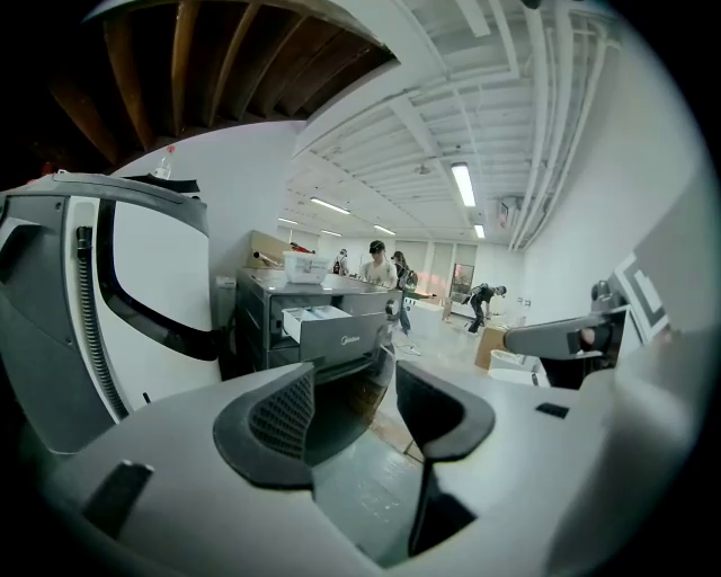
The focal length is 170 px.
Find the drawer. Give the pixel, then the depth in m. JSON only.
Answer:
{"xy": [328, 330], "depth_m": 0.277}

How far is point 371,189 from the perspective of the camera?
3.158m

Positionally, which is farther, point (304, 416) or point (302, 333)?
point (302, 333)

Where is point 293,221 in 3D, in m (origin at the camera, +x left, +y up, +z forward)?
(1.837, 1.784, 4.360)

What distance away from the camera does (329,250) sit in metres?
5.133

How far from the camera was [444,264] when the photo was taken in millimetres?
4636

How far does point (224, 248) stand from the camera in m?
1.245

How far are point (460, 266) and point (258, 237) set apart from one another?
15.921 feet

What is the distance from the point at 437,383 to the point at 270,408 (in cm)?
8.4

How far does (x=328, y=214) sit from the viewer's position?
4511mm

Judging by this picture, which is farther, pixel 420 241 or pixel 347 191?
pixel 420 241

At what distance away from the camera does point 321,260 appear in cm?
55.7

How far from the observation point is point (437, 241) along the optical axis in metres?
4.761

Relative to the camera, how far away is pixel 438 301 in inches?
176.45

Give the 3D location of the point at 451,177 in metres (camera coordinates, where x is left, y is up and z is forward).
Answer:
(-1.344, 1.598, 2.077)

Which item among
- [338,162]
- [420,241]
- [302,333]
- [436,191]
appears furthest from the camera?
[420,241]

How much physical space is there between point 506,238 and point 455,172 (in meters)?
3.764

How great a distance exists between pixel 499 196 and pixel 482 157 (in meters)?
1.152
